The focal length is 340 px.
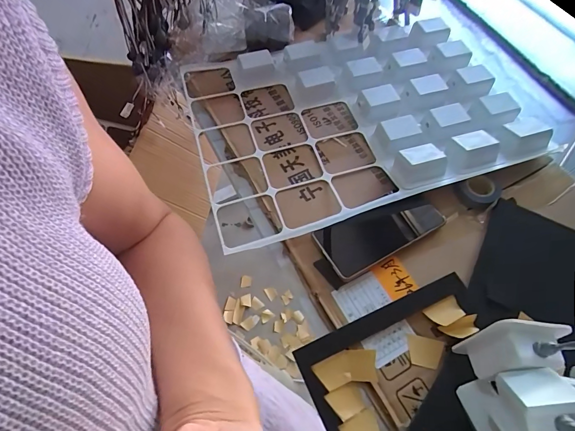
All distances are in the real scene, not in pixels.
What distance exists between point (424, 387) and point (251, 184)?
1.070 feet

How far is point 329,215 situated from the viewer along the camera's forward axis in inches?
17.59

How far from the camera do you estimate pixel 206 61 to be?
0.58m

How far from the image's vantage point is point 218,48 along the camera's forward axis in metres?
0.58

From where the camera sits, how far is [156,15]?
545 mm

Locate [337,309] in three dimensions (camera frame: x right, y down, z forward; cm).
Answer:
(6.0, 11.2, 40.4)

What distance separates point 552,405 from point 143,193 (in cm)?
33.8

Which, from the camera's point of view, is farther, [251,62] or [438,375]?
[251,62]

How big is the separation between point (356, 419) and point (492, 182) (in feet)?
1.13

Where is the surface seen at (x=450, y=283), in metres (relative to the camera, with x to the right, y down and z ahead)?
(0.192, 0.080, 0.403)

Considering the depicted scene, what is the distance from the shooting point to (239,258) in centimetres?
106.2

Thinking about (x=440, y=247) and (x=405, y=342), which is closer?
(x=405, y=342)

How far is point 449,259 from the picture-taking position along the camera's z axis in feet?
1.44

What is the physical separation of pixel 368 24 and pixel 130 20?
1.265ft

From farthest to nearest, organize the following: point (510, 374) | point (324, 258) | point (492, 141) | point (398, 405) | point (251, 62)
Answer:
point (251, 62) > point (492, 141) > point (324, 258) > point (398, 405) > point (510, 374)

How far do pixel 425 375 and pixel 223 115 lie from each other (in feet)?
1.50

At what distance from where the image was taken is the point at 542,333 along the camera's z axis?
27.0 centimetres

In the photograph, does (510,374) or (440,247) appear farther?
(440,247)

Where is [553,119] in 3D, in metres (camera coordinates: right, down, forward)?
(1.071, -0.385, 1.371)

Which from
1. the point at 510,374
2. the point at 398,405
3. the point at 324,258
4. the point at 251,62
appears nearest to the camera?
the point at 510,374

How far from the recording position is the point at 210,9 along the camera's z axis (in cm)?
57.6

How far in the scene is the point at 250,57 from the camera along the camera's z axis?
22.42 inches

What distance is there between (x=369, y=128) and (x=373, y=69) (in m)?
0.12
